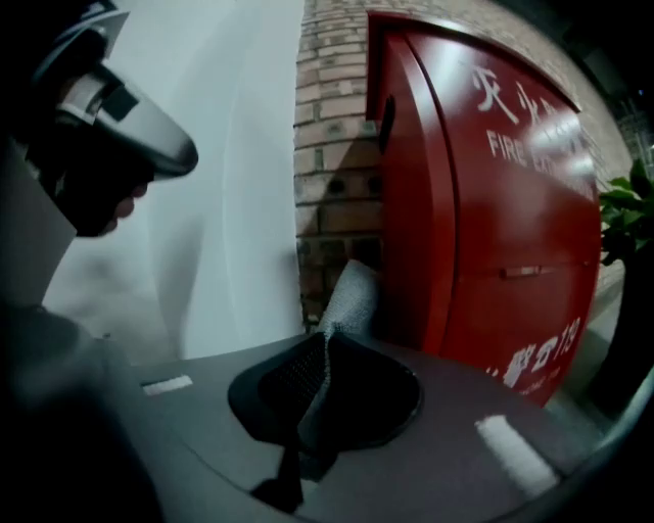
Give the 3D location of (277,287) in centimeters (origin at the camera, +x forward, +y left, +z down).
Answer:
(24.0, 8.4, 4.8)

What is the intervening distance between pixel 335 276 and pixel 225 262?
197 millimetres

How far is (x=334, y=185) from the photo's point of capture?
27.5 cm

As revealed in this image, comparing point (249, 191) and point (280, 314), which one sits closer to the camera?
point (249, 191)

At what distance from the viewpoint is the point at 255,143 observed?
0.172 metres

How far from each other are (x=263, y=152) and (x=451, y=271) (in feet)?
0.847

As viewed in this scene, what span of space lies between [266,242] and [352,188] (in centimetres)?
18.0

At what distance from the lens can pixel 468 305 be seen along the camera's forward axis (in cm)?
7.9

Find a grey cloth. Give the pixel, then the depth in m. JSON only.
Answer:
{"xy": [347, 301], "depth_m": 0.124}

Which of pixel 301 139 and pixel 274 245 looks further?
pixel 301 139

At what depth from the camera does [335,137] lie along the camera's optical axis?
0.260 metres

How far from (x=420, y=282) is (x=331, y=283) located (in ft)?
0.709

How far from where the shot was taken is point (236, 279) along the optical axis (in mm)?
167

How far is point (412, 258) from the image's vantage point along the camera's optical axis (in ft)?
0.388

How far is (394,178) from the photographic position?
0.158 metres

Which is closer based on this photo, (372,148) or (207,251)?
(207,251)

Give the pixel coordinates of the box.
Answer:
(500, 225)

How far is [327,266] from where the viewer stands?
30.0 cm

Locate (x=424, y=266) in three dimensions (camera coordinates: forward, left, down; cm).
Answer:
(9.3, -6.3, 0.5)
